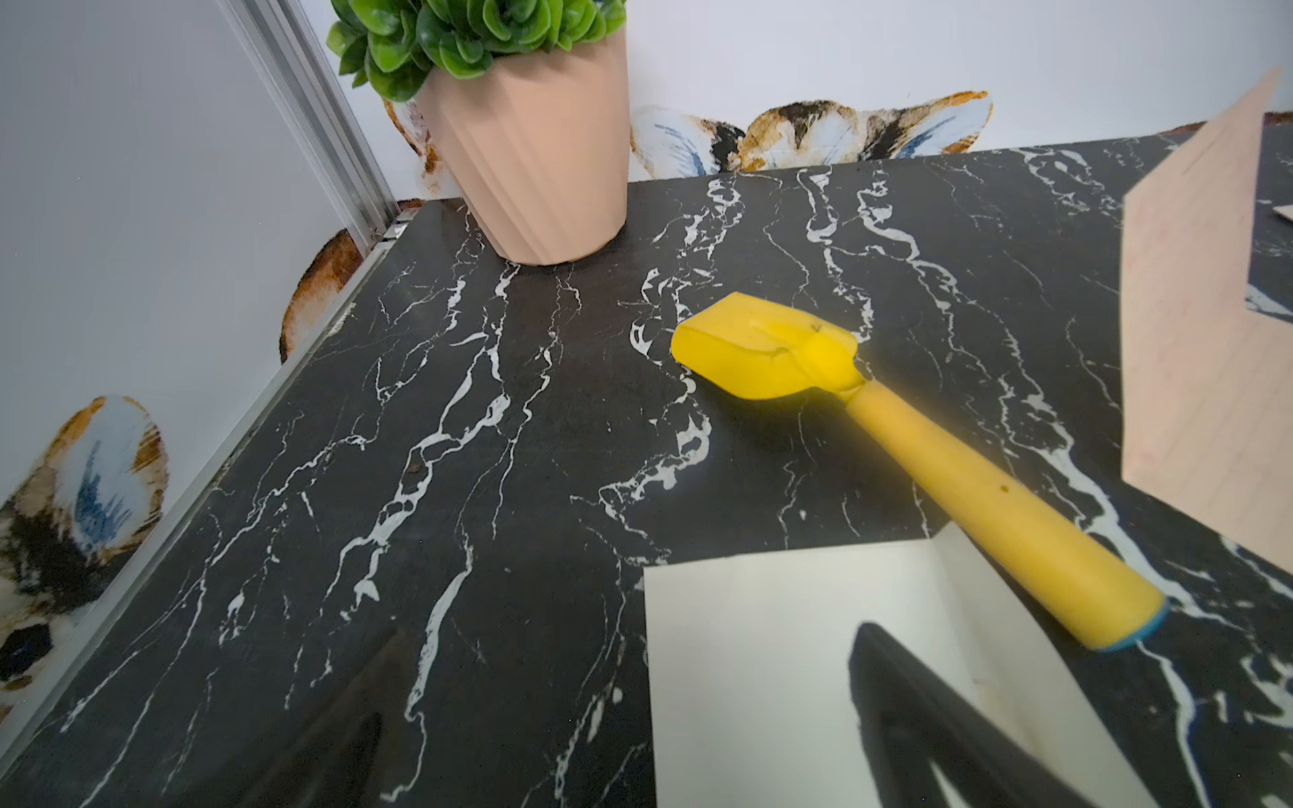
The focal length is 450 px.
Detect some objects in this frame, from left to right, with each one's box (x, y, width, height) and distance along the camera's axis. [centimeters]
potted green plant: [327, 0, 303, 265], 23.2 cm
white folded paper: [645, 525, 509, 283], 14.3 cm
yellow plastic scoop: [671, 293, 496, 357], 20.9 cm

